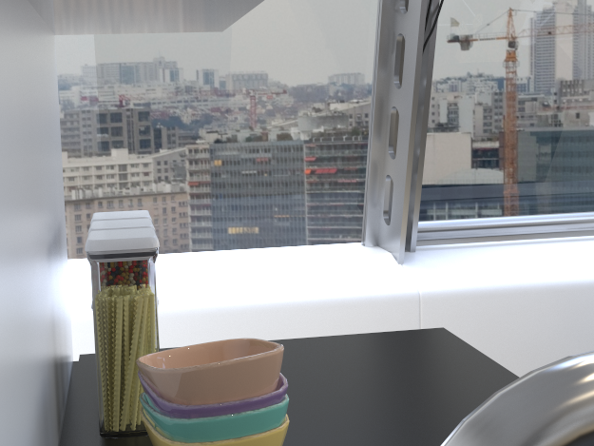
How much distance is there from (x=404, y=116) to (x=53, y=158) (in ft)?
6.74

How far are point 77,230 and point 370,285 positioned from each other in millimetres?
1229

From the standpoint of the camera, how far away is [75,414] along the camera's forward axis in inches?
55.7

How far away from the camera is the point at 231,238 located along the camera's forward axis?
364 centimetres

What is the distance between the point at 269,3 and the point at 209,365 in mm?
2465

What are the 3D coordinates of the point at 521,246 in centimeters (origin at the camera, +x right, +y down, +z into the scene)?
(96, 10, 369)

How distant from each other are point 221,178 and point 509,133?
1.27m

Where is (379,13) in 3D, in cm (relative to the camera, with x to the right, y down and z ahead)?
(33, -84, 337)

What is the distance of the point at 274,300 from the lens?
3.21 meters

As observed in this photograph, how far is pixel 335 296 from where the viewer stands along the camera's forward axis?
128 inches

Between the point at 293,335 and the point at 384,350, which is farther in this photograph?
the point at 293,335

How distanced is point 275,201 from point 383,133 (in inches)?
21.2

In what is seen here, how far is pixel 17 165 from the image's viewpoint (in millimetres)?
937

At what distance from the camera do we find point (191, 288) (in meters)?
3.25

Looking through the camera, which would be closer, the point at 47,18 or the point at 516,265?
the point at 47,18

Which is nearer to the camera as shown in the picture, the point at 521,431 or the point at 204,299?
the point at 521,431

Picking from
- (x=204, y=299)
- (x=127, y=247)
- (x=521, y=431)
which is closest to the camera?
(x=521, y=431)

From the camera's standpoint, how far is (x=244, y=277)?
132 inches

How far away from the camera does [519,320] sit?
134 inches

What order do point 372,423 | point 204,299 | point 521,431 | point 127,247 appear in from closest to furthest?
point 521,431 → point 127,247 → point 372,423 → point 204,299

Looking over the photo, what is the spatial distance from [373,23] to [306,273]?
3.41 ft

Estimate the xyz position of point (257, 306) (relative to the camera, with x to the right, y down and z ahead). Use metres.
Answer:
(-0.15, 0.31, 3.19)

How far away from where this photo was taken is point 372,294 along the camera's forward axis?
3285 millimetres
